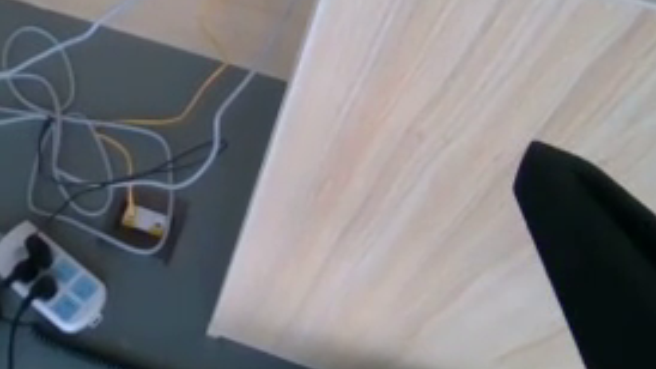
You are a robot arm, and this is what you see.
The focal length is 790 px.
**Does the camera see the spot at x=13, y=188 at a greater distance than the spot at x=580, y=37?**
Yes.

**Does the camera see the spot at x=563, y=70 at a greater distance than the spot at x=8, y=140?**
No.

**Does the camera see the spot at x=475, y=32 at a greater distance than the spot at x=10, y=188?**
No.

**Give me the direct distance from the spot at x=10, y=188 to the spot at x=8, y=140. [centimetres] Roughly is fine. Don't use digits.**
Seven centimetres.

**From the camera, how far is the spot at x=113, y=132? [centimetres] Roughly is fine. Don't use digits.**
One hundred ten centimetres.

